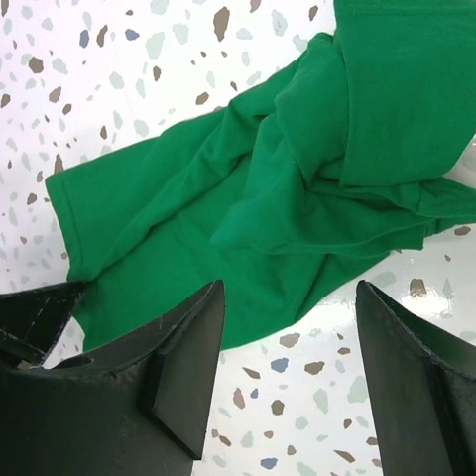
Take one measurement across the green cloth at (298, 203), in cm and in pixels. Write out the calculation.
Actual size: about 15.9 cm
Edges: (239, 94), (342, 283)
Size in pixels = sqrt((342 - 239)^2 + (283 - 94)^2) = 215 px
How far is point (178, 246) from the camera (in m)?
0.357
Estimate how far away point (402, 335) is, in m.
0.092
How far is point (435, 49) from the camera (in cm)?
18.5
